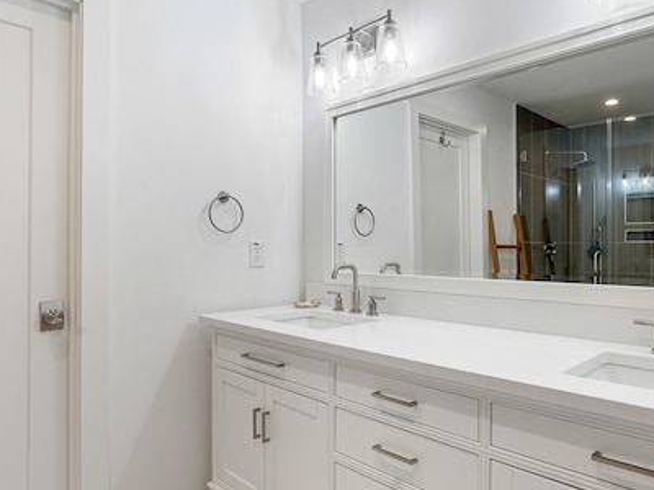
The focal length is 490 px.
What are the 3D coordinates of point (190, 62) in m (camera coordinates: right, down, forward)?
(-0.57, -0.77, 2.11)

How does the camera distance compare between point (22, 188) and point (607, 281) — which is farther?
point (22, 188)

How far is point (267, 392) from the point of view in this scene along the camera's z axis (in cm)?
173

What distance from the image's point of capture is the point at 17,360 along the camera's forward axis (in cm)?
177

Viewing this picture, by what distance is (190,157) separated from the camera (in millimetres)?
2107

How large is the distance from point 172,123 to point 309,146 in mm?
682

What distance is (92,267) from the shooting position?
183 centimetres

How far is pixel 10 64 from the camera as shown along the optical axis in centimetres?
176

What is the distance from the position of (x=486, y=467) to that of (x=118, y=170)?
1626 millimetres

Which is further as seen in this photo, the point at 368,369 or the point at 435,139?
the point at 435,139

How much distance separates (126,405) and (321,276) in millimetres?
997

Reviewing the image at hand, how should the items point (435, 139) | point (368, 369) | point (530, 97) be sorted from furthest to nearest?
1. point (435, 139)
2. point (530, 97)
3. point (368, 369)

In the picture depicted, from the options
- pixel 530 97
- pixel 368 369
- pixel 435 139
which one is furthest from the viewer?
pixel 435 139

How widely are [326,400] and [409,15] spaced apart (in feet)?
4.98

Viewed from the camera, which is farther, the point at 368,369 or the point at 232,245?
the point at 232,245

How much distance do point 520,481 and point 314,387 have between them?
69 cm

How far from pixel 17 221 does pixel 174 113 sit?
2.31 ft

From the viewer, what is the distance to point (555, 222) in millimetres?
1548

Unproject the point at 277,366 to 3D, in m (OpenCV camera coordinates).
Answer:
(-0.17, 0.42, 1.68)

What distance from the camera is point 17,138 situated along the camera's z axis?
1.77 m

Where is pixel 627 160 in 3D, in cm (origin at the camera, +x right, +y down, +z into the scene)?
(89, -25, 138)

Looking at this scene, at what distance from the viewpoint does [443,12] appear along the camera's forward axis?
184 cm

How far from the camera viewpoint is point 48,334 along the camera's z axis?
5.99ft
